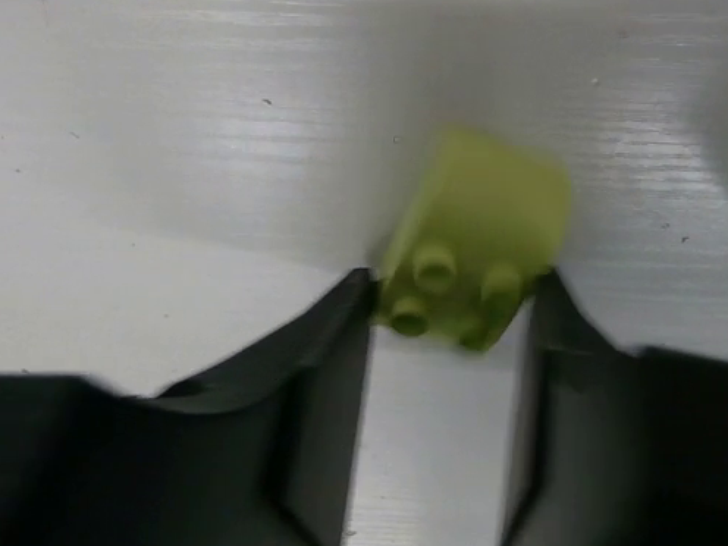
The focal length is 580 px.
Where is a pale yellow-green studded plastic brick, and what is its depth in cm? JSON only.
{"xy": [482, 229], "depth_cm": 13.1}
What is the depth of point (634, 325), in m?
0.162
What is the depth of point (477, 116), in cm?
12.8
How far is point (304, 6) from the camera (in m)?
0.116
